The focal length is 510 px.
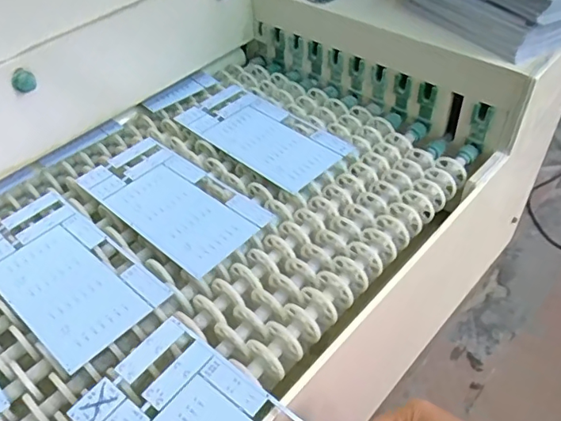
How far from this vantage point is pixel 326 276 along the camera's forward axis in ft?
1.59

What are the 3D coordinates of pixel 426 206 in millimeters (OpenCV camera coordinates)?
(155, -4, 544)

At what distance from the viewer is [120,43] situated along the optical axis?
678 mm

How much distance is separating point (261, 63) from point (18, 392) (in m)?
0.54

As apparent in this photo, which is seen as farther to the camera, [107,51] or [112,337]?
[107,51]

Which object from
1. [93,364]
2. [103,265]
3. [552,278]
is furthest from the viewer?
[552,278]

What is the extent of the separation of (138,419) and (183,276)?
5.96 inches

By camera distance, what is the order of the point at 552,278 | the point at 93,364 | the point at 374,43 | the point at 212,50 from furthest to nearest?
the point at 552,278 → the point at 212,50 → the point at 374,43 → the point at 93,364

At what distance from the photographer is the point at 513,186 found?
78.9 centimetres

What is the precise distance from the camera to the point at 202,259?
0.49 meters

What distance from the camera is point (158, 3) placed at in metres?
0.67

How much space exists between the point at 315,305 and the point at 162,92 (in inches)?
16.01

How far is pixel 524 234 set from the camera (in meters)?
1.65

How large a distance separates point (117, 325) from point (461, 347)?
1.20 meters

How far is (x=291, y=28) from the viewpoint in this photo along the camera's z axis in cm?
73.7

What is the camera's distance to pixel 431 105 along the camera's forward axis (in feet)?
2.10

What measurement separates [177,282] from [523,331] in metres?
1.25

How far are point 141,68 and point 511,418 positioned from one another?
3.865 ft

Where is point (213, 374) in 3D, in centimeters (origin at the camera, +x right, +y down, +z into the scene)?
(-5.3, 13.0, 40.5)

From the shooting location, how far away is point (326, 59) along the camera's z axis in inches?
28.12

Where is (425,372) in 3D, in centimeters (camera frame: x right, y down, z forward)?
(38.0, 42.4, 134.1)

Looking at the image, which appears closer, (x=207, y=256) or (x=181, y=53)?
(x=207, y=256)

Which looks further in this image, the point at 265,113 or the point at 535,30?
the point at 265,113
